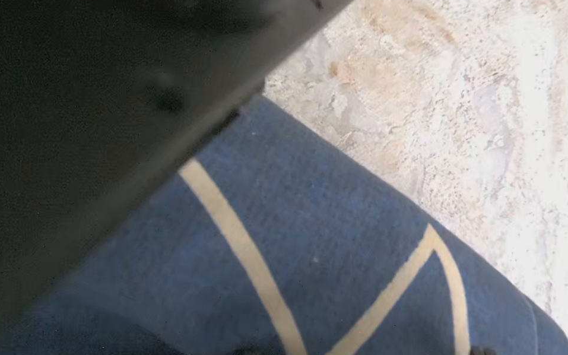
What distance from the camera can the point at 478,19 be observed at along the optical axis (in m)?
0.15

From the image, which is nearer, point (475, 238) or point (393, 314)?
point (393, 314)

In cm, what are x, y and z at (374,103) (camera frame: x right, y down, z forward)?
(3.3, -2.5, 14.2)

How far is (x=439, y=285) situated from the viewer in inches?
3.98

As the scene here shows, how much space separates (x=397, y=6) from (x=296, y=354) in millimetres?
117

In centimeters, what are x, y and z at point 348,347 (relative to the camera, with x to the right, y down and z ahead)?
(1.6, 3.6, 9.6)

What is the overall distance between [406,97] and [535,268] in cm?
8.6

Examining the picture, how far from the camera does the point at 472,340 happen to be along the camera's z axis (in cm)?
9.9

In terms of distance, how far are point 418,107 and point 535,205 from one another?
0.215 feet

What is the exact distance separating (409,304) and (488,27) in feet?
0.38

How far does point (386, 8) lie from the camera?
0.14 metres

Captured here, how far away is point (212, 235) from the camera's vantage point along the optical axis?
0.10 metres

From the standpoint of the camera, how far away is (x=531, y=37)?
15.3 cm

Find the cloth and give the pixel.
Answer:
(336,257)

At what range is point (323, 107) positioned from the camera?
0.456 feet

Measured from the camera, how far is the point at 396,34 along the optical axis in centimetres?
14.3

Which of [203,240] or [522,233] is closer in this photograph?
[203,240]

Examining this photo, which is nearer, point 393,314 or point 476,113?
point 393,314
